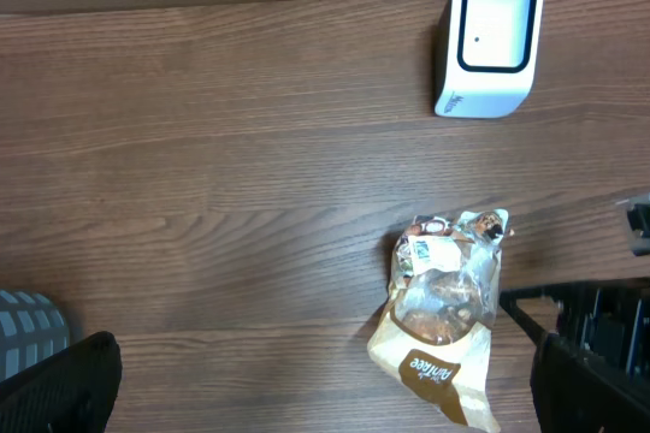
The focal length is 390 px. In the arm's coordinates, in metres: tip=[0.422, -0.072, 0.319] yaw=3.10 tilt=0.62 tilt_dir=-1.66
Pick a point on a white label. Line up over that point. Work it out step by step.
White label: pixel (435, 251)
Going straight down, the gripper lands at: (309, 300)
Error right in the picture: about 0.107 m
Error up in the picture: about 0.045 m
Picture right, in the arm's axes = (cos(yaw), sin(yaw)) = (cos(3.10), sin(3.10)) = (-0.999, 0.042)
Picture up, in the arm's axes = (-sin(yaw), cos(yaw)) = (-0.042, -0.999)
Move = error right * picture right + error up * picture up = 0.107 * (-0.999, 0.042) + 0.045 * (-0.042, -0.999) = (-0.109, -0.040) m
Target = tip + move = (0.422, -0.072) + (-0.109, -0.040) = (0.313, -0.112) m
Distance to move = sqrt((-0.109)^2 + (-0.040)^2) = 0.116 m
Lined up before moving (within 0.02 m)? 0.116 >= 0.02, so no
